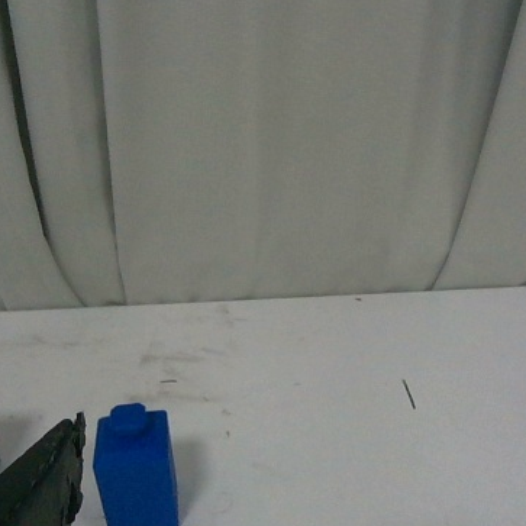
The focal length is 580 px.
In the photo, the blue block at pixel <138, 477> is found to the left of the gripper.
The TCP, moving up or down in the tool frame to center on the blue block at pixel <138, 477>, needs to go 200 mm down.
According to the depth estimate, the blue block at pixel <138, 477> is 347 mm from the camera.
